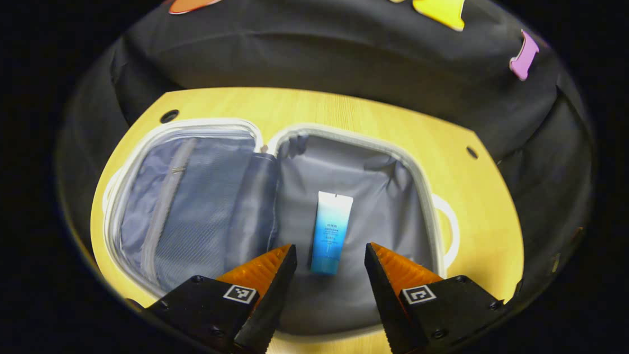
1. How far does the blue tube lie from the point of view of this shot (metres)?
0.221 m.
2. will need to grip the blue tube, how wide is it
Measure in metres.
0.036 m.
